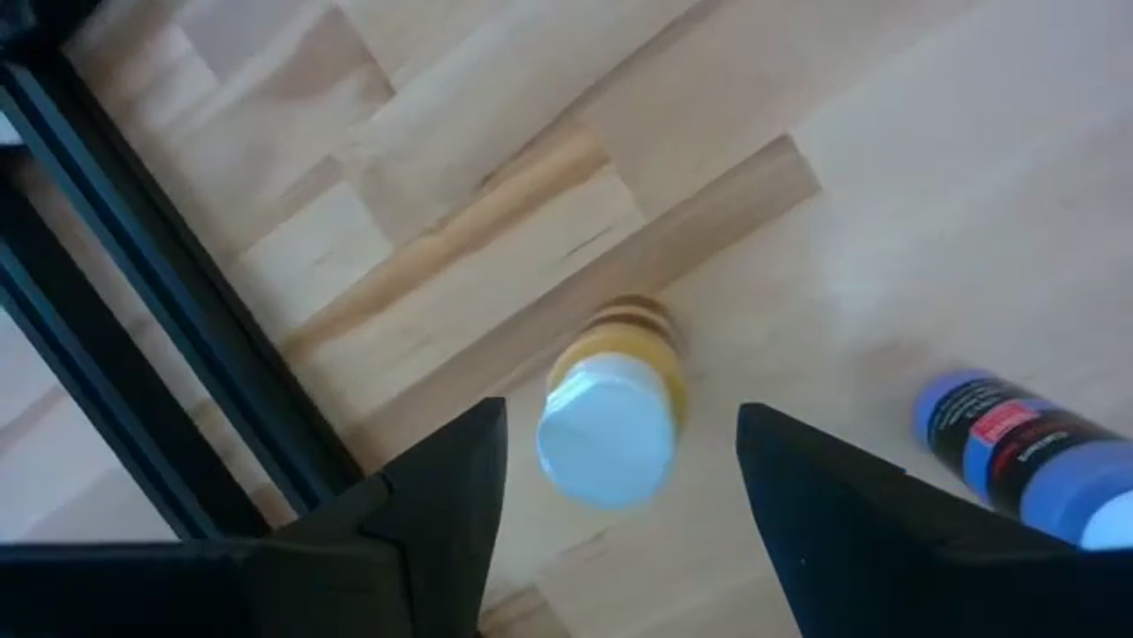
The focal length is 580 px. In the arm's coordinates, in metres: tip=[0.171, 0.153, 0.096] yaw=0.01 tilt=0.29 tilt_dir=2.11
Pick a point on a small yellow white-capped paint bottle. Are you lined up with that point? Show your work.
Small yellow white-capped paint bottle: at (608, 417)
Spot straight below the gripper: (624, 424)
Offset right in the image ~ -0.003 m
Offset up in the image ~ 0.001 m
Image right, in the arm's axes = (cos(yaw), sin(yaw)) = (cos(0.01), sin(0.01)) = (1.000, 0.010)
Image up, in the arm's axes = (-sin(yaw), cos(yaw)) = (-0.010, 1.000)
Move = offset right * image right + offset up * image up = -0.003 * (1.000, 0.010) + 0.001 * (-0.010, 1.000) = (-0.003, 0.001) m
Target = tip + move = (0.171, 0.153) + (-0.003, 0.001) = (0.168, 0.154) m
Distance to move = sqrt((-0.003)**2 + 0.001**2) = 0.003 m
Lined up (within 0.02 m)? 0.003 < 0.02, so yes
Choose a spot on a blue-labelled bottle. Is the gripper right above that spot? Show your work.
Blue-labelled bottle: at (1025, 465)
Spot straight below the gripper: (624, 424)
Offset right in the image ~ 0.097 m
Offset up in the image ~ -0.019 m
Image right, in the arm's axes = (cos(yaw), sin(yaw)) = (cos(0.01), sin(0.01)) = (1.000, 0.010)
Image up, in the arm's axes = (-sin(yaw), cos(yaw)) = (-0.010, 1.000)
Move = offset right * image right + offset up * image up = 0.097 * (1.000, 0.010) + (-0.019) * (-0.010, 1.000) = (0.097, -0.018) m
Target = tip + move = (0.171, 0.153) + (0.097, -0.018) = (0.268, 0.135) m
Distance to move = sqrt(0.097**2 + (-0.018)**2) = 0.099 m
Lined up (within 0.02 m)? 0.099 >= 0.02, so no
